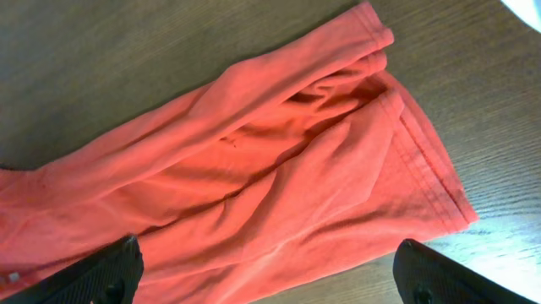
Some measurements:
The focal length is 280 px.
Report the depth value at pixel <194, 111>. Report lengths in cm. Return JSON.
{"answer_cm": 26.5}
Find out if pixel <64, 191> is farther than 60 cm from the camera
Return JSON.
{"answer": false}
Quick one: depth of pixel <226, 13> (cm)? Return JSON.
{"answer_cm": 26.6}
